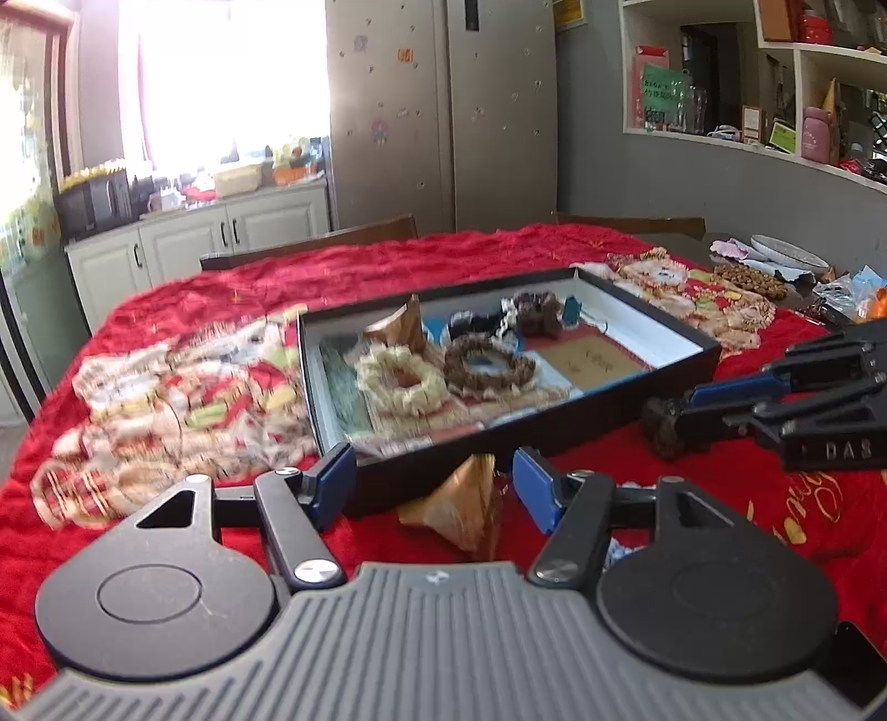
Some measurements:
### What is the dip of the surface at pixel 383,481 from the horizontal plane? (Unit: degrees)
88 deg.

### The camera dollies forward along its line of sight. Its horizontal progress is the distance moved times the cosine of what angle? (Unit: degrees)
32 deg.

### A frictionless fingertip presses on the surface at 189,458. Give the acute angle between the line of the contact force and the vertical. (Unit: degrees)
0 deg.

